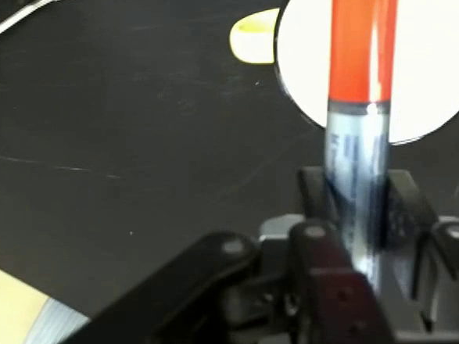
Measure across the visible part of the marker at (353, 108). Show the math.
Physical size ≈ 1.7 cm
Opposite edges: (328, 107), (390, 111)
Size in the image = √((390 − 328)² + (111 − 107)²) = 62 px
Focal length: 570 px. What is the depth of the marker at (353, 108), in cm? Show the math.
Distance from the camera = focal length × physical size / size in the image = 570 × 1.7 / 62 = 15.6 cm
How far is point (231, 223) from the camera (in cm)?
45.7
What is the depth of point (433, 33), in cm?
25.0
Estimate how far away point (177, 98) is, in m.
0.412
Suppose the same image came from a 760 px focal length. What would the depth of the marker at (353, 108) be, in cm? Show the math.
Distance from the camera = focal length × physical size / size in the image = 760 × 1.7 / 62 = 20.8 cm
